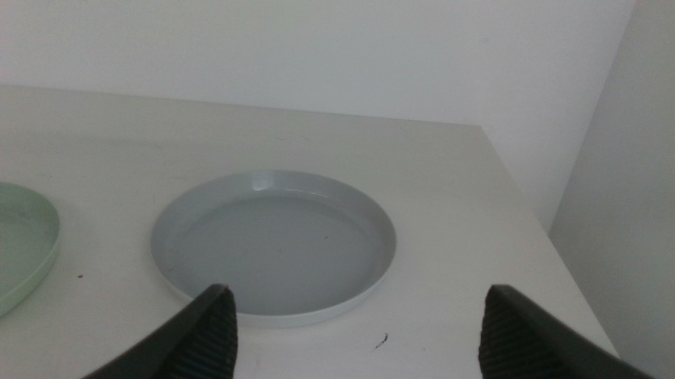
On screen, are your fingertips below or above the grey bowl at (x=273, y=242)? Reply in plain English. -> In the frame, the fingertips are below the grey bowl at (x=273, y=242).
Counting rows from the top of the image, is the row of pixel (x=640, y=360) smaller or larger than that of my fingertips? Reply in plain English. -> The row number is larger for pixel (x=640, y=360).
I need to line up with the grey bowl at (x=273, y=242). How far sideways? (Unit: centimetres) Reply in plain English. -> About 6.1 centimetres left, I think.
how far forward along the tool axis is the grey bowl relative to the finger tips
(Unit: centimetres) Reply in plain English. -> Roughly 25.4 centimetres.
